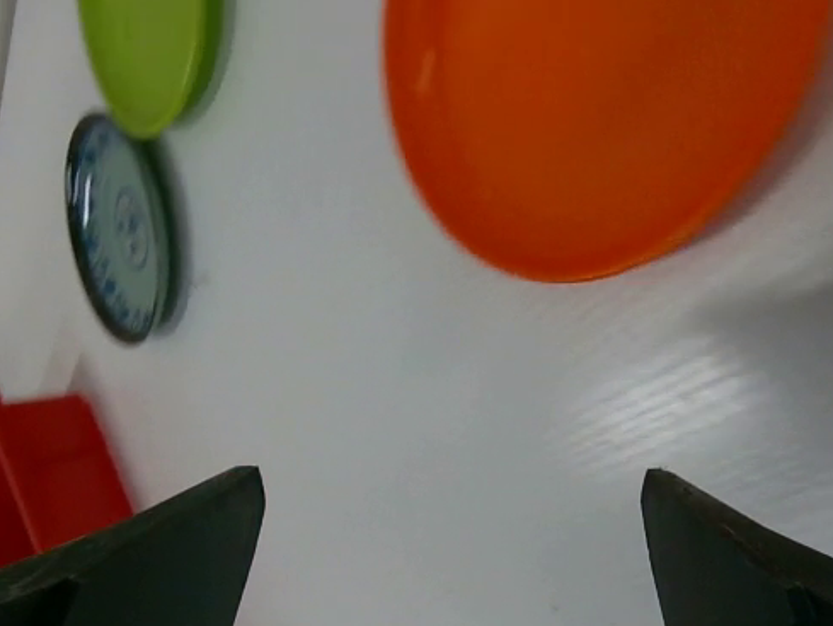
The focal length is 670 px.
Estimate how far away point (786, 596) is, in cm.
8.1
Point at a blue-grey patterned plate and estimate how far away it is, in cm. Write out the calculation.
Location: (116, 208)
Edge pixels: (101, 114), (139, 341)
Apparent span = √((139 − 101)² + (341 − 114)²) = 230 px
Real span ≈ 14.7 cm
Depth = focal length × real span / apparent span = 670 × 14.7 / 230 = 42.8 cm
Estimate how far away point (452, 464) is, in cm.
28.4
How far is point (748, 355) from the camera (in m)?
0.189
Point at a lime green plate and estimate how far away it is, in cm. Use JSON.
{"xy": [150, 45], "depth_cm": 37.4}
